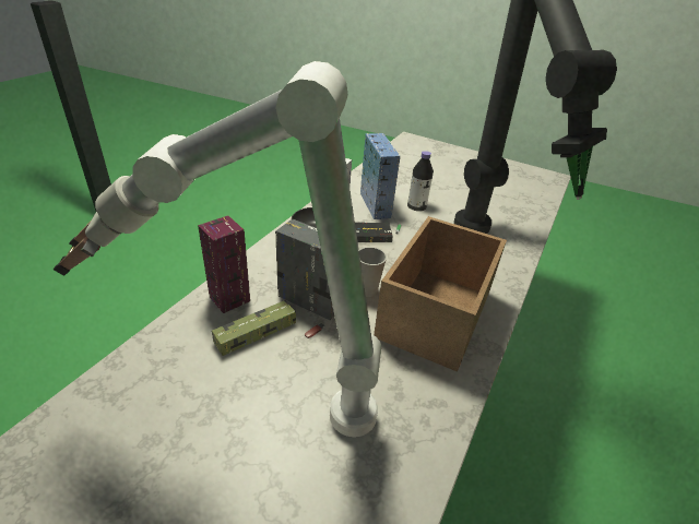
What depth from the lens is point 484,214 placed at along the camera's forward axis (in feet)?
4.615

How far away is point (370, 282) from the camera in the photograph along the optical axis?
3.700 ft

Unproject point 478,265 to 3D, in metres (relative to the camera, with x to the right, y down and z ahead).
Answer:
(0.329, 0.010, 1.166)

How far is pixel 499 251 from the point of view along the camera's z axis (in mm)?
1065

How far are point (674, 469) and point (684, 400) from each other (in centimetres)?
35.2

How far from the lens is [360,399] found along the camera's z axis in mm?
812

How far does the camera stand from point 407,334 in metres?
1.000

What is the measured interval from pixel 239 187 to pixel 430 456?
2.350 m

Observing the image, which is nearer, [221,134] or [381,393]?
[221,134]

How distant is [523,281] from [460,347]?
1.364ft

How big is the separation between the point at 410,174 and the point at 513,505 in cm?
116.3

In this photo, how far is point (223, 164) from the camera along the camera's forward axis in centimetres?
59.6

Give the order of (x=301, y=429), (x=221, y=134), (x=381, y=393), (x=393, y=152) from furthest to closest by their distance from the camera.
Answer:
(x=393, y=152) > (x=381, y=393) > (x=301, y=429) > (x=221, y=134)

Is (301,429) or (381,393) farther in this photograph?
(381,393)

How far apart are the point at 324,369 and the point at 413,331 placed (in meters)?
0.206

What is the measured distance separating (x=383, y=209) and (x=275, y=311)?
0.558 meters

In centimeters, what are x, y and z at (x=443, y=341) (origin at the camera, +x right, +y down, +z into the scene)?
(19.8, 16.6, 96.2)

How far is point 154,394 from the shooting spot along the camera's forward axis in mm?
897

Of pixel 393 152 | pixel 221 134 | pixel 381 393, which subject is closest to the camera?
pixel 221 134

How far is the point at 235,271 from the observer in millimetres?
1040

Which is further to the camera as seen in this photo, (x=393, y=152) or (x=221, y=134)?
(x=393, y=152)

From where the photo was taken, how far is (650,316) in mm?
2154

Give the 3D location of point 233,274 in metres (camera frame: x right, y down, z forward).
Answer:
(-0.264, 0.028, 1.041)
